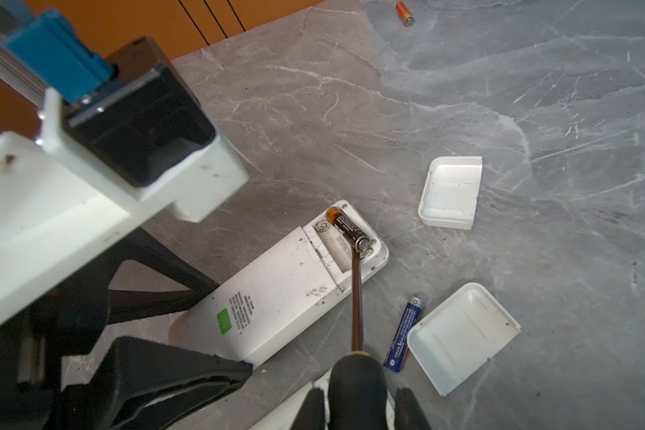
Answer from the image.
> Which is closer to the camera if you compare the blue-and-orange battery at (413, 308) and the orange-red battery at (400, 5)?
The blue-and-orange battery.
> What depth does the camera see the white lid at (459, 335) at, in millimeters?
About 181 millimeters.
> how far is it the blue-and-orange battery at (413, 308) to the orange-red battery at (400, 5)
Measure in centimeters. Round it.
About 36 centimeters.
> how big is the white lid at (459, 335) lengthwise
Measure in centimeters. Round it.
About 6 centimeters.
